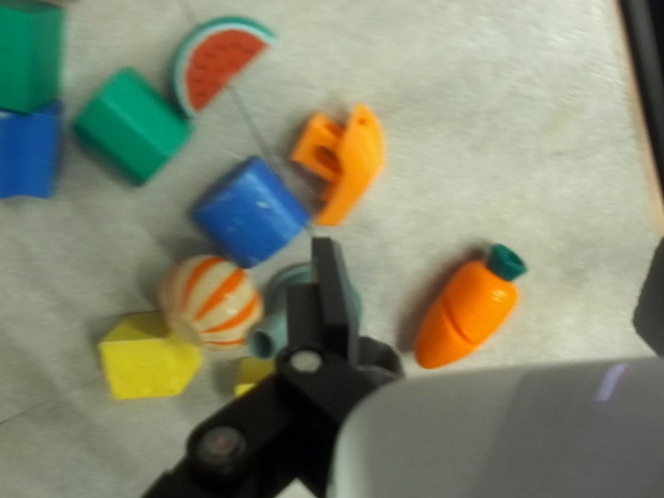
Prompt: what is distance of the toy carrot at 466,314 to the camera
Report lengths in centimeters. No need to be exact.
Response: I'd say 29 centimeters.

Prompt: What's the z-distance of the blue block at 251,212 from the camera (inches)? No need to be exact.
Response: 10 inches or so.

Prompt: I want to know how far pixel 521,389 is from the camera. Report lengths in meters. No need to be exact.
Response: It's about 0.08 meters away.

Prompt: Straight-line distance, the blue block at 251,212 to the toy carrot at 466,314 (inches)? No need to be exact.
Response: Roughly 5 inches in a straight line.

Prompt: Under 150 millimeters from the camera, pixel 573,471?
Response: Yes

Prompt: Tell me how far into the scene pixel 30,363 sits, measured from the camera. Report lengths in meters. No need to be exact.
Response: Roughly 0.33 meters from the viewpoint.

